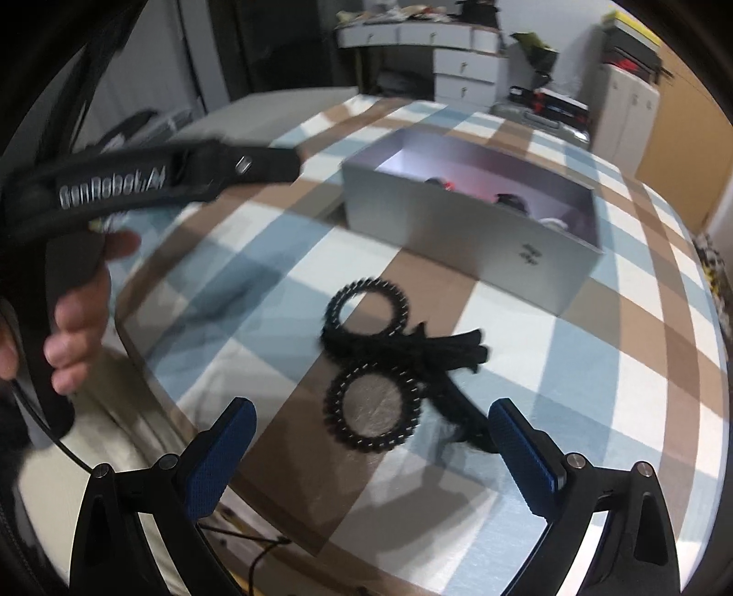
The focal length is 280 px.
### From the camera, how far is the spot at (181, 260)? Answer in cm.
Approximately 22.7 cm.

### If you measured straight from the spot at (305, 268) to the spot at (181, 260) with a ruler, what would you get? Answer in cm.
Approximately 14.2 cm.

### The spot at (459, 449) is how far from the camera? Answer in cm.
Approximately 13.1 cm.

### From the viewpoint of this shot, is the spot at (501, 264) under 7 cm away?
No.

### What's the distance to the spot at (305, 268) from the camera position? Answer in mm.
Approximately 206 mm.

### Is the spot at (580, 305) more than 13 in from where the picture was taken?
No.

